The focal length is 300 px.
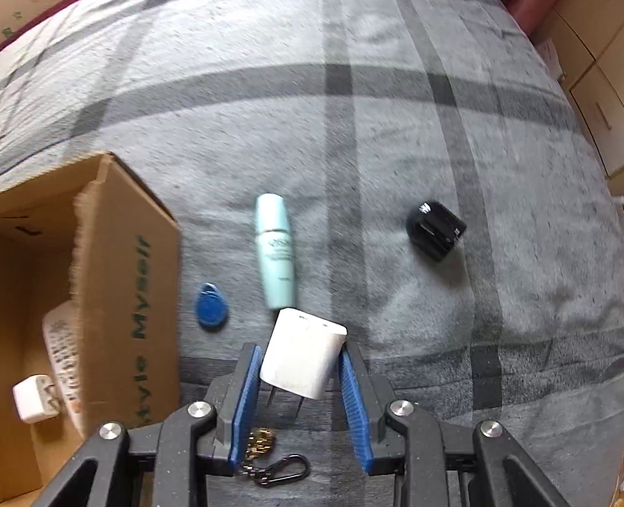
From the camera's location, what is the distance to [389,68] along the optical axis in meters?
0.287

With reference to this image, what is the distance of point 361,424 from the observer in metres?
0.074

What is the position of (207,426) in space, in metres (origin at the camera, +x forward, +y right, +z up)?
(0.070, -0.029, -0.047)

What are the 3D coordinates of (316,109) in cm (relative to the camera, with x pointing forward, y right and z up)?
(26.9, 0.5, 13.8)

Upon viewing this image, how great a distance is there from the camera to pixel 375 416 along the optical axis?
0.240 ft

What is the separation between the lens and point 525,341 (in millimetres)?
205

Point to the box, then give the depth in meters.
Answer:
(129, 276), 0.154 meters

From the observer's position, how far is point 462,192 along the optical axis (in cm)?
24.4

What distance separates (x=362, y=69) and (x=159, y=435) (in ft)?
1.144

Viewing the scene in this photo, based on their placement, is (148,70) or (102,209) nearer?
(102,209)

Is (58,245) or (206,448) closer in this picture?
(206,448)

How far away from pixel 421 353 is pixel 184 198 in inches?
9.01

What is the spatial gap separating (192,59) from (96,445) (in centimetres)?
38.9

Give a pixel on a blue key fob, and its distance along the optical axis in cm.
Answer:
(212,307), 21.9 cm

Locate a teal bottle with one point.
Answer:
[277, 251]

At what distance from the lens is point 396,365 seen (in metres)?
0.205

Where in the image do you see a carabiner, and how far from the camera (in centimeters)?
[278,465], 18.7 centimeters

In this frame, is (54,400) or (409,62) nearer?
(54,400)

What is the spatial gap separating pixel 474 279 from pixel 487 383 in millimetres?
85

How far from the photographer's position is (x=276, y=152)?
0.841ft

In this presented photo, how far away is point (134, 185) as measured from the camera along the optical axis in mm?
163
